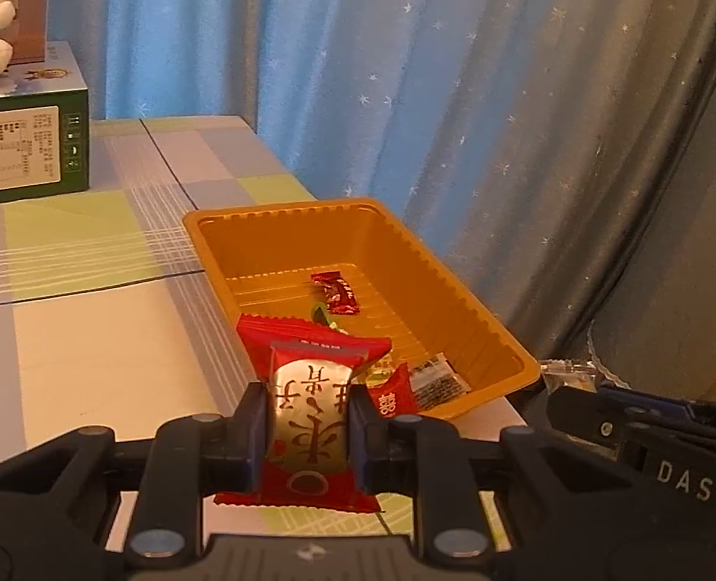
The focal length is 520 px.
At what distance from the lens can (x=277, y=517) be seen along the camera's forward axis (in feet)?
1.037

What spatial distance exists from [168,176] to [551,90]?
80.9 centimetres

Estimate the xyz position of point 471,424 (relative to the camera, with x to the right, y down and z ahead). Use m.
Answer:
(0.096, 0.112, 0.419)

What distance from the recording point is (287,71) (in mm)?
864

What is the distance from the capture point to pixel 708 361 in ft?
3.435

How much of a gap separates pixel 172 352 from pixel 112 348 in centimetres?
5.0

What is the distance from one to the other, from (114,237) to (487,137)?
0.831 metres

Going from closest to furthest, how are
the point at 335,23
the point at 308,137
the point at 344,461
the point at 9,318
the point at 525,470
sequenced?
1. the point at 525,470
2. the point at 344,461
3. the point at 9,318
4. the point at 335,23
5. the point at 308,137

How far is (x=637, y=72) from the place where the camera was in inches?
40.11

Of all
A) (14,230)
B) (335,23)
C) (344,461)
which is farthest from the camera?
(335,23)

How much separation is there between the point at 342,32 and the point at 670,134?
81.6 cm

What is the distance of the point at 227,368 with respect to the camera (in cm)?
40.6

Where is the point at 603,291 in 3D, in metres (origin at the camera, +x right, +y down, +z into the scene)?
(0.697, 0.009, 1.356)

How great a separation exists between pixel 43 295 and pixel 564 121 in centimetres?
102.5

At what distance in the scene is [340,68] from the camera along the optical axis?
2.899 feet

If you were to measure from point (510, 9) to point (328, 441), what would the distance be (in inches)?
38.28

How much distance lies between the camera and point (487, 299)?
1.291 meters

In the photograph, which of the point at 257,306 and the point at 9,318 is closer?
the point at 9,318

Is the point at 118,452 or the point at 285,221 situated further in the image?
the point at 285,221

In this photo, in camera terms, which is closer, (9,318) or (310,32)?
(9,318)

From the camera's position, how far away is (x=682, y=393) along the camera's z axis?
1.112 meters

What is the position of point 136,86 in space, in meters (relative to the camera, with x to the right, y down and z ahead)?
(-0.389, -0.363, 0.812)

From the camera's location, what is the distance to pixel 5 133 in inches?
17.42
